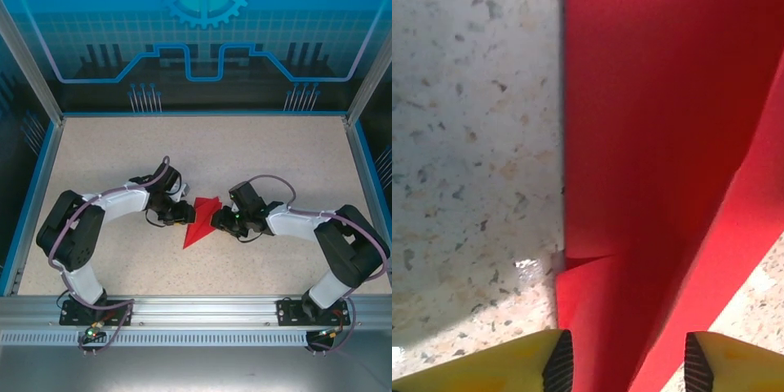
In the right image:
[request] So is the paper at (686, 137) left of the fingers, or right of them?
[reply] right
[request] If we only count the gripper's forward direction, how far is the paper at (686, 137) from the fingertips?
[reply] around 4.6 centimetres
